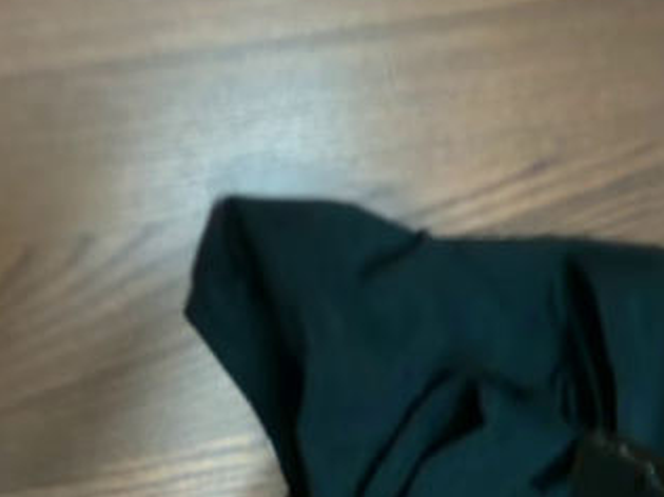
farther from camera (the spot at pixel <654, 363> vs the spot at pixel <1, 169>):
spot at pixel <654, 363>
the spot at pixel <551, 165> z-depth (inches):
16
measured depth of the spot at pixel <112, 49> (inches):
14
